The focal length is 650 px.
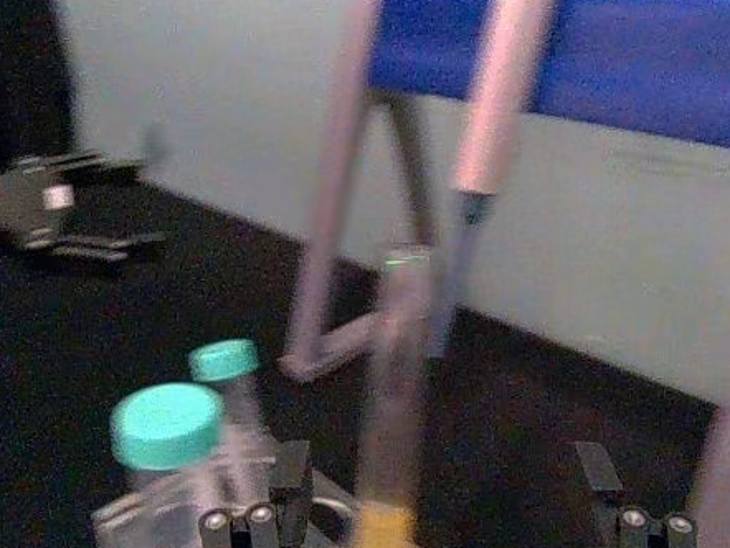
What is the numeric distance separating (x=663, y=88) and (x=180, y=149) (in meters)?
0.654

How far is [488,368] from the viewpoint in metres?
0.481

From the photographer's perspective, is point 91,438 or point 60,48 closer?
point 91,438

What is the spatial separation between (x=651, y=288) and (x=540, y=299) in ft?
0.303

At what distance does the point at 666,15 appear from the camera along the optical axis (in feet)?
0.949

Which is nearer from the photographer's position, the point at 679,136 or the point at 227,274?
the point at 679,136

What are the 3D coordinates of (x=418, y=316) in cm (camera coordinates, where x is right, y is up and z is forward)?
(1.8, -1.4, 21.4)

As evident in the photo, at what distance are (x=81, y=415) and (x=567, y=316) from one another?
35.4 centimetres

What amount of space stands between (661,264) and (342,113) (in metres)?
0.244

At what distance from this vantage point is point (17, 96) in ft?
3.050

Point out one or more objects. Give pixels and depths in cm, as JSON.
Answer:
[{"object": "test tube", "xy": [392, 405], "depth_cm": 22.0}]

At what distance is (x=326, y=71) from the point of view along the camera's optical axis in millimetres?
614

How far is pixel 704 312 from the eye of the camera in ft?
1.415

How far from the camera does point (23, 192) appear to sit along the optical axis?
0.407 m

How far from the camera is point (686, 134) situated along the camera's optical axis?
0.287m

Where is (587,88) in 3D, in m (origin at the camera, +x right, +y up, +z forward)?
(0.112, 0.093, 0.316)

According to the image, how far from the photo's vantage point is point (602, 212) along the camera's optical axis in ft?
1.511
